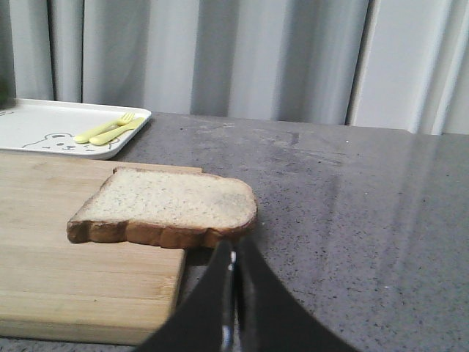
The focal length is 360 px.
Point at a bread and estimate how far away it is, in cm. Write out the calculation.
Position in the image: (170, 207)
Endpoints: (83, 204), (255, 214)
Span in pixels = √((255 − 83)² + (214 − 204)²) = 172 px
Physical span ≈ 13.6 cm
Depth = focal length × physical span ÷ span in pixels = 360 × 13.6 ÷ 172 = 28.5 cm
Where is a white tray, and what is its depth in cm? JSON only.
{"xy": [44, 125], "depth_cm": 58.1}
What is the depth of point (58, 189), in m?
0.343
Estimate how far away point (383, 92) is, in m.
0.717
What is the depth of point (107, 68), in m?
0.732
